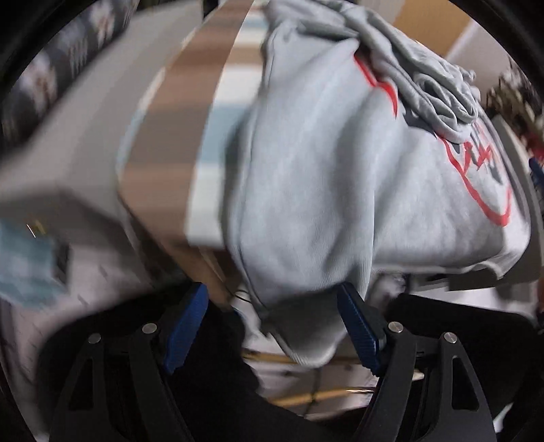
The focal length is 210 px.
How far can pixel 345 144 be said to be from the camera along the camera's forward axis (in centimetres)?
9.8

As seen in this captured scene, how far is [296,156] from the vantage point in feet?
0.318

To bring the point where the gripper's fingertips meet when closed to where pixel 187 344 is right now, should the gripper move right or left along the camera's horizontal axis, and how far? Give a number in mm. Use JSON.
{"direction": "left", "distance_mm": 36}

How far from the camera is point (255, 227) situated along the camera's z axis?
0.321 feet

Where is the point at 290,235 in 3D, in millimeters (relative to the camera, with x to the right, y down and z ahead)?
(10, 2, 102)

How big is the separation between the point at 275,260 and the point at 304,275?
17mm

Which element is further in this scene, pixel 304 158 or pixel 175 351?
pixel 304 158

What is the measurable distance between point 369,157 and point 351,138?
15mm

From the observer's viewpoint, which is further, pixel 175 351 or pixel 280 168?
pixel 280 168

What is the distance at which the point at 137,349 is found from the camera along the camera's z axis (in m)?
0.056

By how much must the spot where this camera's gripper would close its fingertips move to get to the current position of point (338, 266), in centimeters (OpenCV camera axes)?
(3.5, -1.7, -2.8)

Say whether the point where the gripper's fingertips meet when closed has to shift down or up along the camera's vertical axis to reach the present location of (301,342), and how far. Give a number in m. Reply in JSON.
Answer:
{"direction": "down", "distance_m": 0.037}

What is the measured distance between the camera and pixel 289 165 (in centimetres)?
9.7

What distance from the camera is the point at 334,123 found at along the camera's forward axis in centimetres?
9.9

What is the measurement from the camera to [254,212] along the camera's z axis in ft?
0.316

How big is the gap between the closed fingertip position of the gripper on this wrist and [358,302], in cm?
5.8

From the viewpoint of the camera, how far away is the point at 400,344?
6.0cm

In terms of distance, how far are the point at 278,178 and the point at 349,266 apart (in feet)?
0.184

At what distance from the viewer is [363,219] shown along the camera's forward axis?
94mm

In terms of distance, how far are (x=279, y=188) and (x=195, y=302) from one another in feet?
0.230

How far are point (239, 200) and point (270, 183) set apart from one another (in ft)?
0.055

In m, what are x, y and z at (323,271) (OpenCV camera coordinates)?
(0.027, 0.020, 0.104)

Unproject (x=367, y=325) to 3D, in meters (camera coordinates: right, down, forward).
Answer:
(0.042, 0.040, 0.078)

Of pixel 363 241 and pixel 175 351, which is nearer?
pixel 175 351

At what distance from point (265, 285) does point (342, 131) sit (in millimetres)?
93
